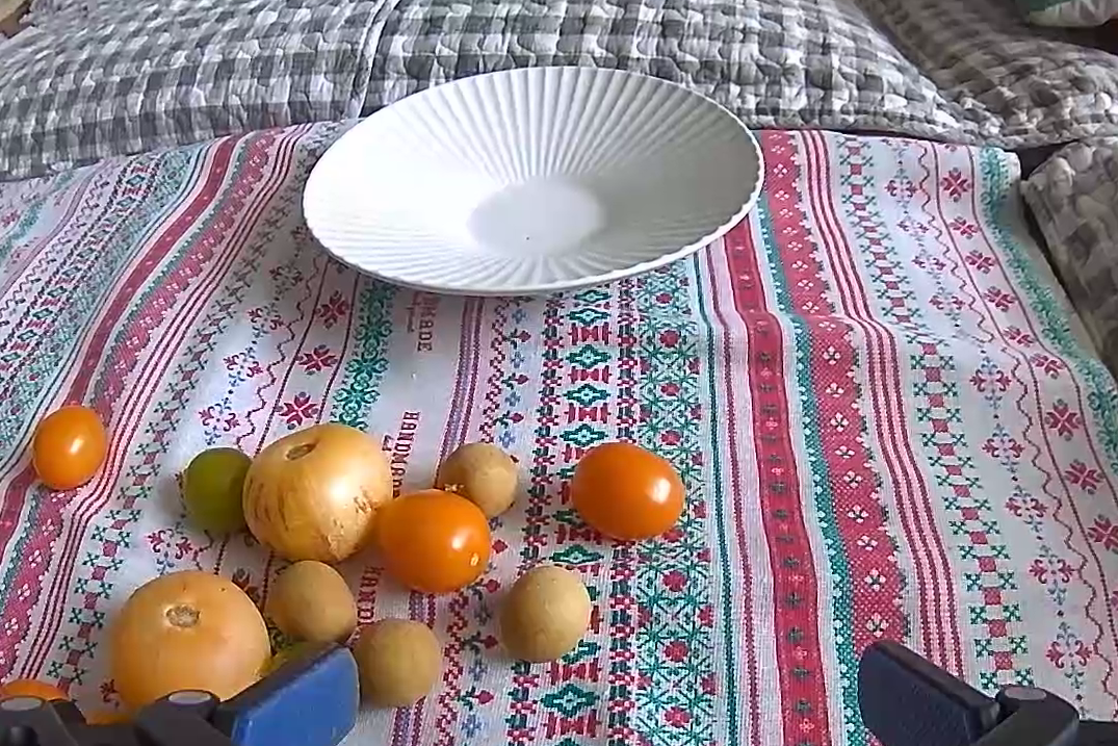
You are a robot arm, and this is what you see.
The tomato seen at (627,491) width? Roughly is fine.

35 millimetres

Straight-line distance, the yellow fruit seen at (188,627) to the tomato seen at (627,491)? Roughly is fine.

136 millimetres

Nearer to camera: the white plate, or the tomato seen at (627,491)?

The tomato

Distance of the yellow fruit seen at (188,627) from the lens? Roughly is fine.

189 millimetres

